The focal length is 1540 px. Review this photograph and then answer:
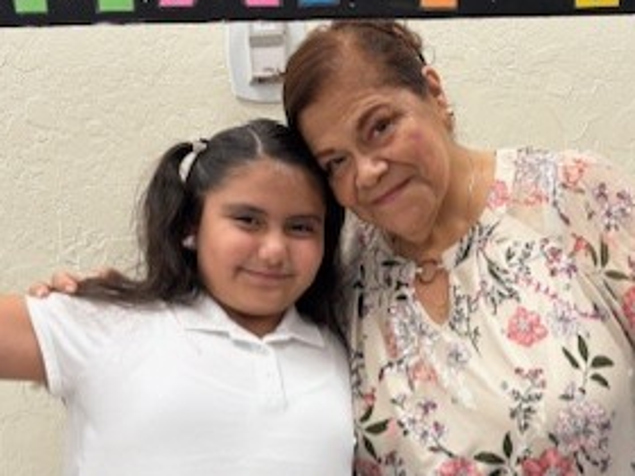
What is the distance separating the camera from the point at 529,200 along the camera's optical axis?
1.11 m

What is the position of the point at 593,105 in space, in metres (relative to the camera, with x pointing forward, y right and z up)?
(1.13, 0.20, 0.10)

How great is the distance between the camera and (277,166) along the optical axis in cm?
110

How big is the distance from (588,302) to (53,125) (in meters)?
0.43

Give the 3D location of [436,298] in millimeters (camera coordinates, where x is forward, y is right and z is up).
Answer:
(1106, 86, -43)

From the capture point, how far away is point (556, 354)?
1083mm

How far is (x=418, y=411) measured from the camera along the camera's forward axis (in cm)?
109

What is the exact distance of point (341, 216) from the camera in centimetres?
111

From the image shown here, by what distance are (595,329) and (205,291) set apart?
283 mm

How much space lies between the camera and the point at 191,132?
1152 millimetres

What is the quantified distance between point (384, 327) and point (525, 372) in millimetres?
108

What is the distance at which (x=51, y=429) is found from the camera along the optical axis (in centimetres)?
118

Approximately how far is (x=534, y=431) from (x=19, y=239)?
16.4 inches

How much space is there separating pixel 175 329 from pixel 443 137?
0.78ft

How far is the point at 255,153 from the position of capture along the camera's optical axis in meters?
1.11

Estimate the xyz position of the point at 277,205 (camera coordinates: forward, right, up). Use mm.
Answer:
(1097, -28, 23)

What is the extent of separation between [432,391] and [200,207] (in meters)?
0.22

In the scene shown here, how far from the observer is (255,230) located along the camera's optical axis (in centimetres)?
110
